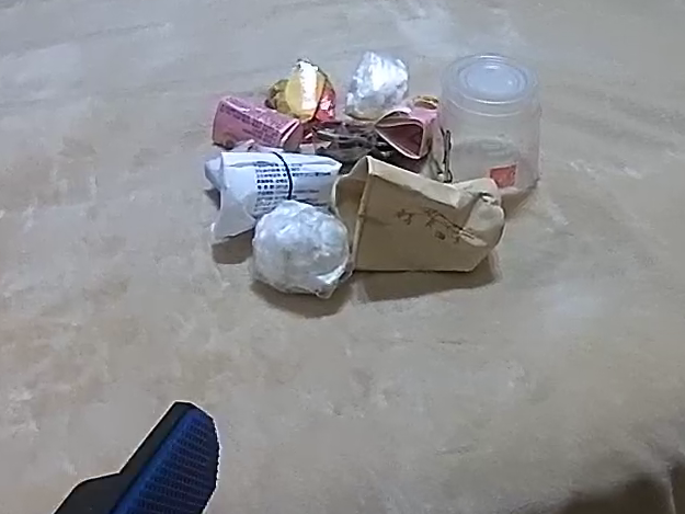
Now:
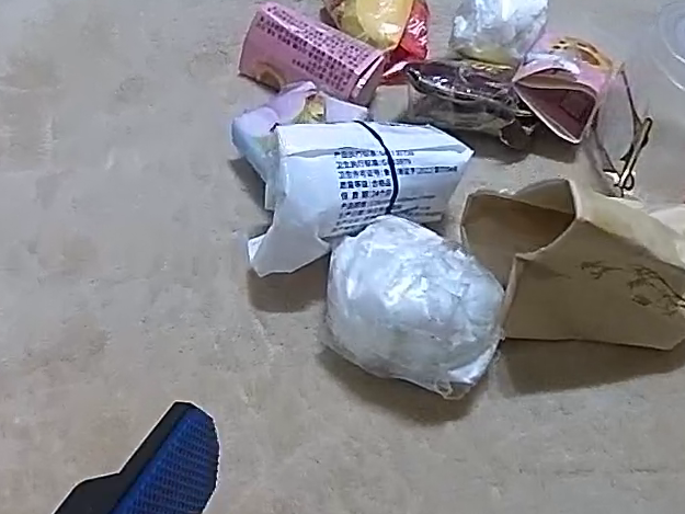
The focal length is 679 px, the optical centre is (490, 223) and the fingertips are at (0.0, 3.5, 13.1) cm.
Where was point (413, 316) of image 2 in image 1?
[291, 240]
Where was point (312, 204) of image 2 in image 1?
[241, 192]
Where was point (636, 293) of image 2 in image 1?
[434, 230]
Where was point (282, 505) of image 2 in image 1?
[220, 355]
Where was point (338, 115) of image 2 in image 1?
[263, 151]
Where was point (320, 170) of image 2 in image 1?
[244, 173]
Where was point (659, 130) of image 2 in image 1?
[466, 141]
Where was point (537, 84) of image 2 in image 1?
[386, 124]
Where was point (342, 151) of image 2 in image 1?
[258, 164]
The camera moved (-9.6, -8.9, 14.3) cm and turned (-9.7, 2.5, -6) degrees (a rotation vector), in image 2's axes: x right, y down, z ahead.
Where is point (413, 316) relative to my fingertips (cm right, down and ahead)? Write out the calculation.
Same point in image 1: (291, 240)
Lens distortion: small
With the camera's turn undone = (291, 240) rotated by (9.7, -2.5, 6) degrees = (261, 101)
Disparity in y = 101 − 316 = -215 px
Pixels from centre = 101 − 223 = -122 px
Depth = (focal length × move down − pixels from centre × move ahead) ÷ disparity = (679 × (-8.9) − (-122) × 14.3) ÷ (-215) = (-6043.1 − (-1744.6)) ÷ (-215) = -4298.5 ÷ (-215) = 20.0 cm
Right of the camera = (x − centre x) × depth ÷ focal length = (413 − 490) × 20.0 ÷ 679 = -2.3 cm
Down from the camera = (y − centre y) × depth ÷ focal length = (316 − 223) × 20.0 ÷ 679 = 2.7 cm
Offset = (right, down, depth) − fingertips = (-2.3, 2.7, 20.0) − (0.0, 3.5, 13.1) = (-2.3, -0.8, 6.9) cm
Is that point where the fingertips would close? no
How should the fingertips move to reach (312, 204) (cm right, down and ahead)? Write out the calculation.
Same point in image 1: (241, 192)
Lens distortion: small
With the camera's turn undone = (241, 192) rotated by (9.7, -2.5, 6) degrees = (211, 44)
Disparity in y = 44 − 204 = -160 px
Pixels from centre = 44 − 223 = -179 px
Depth = (focal length × move down − pixels from centre × move ahead) ÷ disparity = (679 × (-8.9) − (-179) × 14.3) ÷ (-160) = (-6043.1 − (-2559.7)) ÷ (-160) = -3483.4 ÷ (-160) = 21.8 cm
Right of the camera = (x − centre x) × depth ÷ focal length = (312 − 490) × 21.8 ÷ 679 = -5.7 cm
Down from the camera = (y − centre y) × depth ÷ focal length = (204 − 223) × 21.8 ÷ 679 = -0.6 cm
Offset = (right, down, depth) − fingertips = (-5.7, -0.6, 21.8) − (0.0, 3.5, 13.1) = (-5.7, -4.1, 8.7) cm
Is that point where the fingertips would close? no
